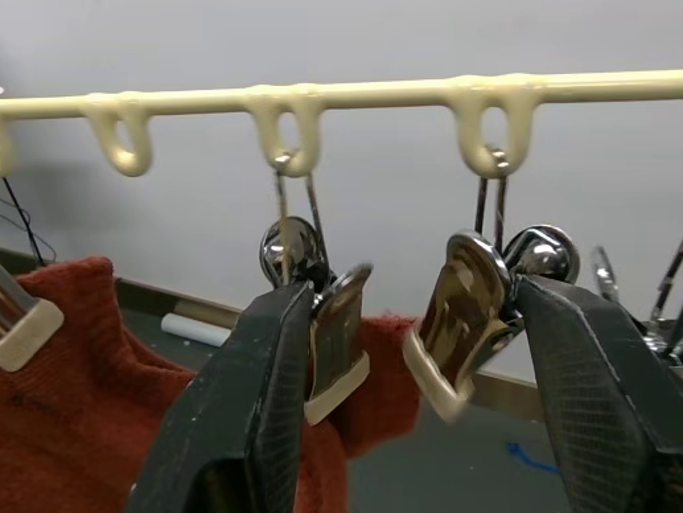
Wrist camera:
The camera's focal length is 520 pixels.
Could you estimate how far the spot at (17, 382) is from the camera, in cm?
14.7 cm
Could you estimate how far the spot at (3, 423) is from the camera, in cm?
15.2 cm
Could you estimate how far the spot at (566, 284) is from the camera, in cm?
9.2 cm
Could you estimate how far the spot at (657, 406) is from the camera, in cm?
6.2 cm
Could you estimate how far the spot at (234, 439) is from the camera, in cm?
6.3 cm
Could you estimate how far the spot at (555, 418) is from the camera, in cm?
8.6 cm
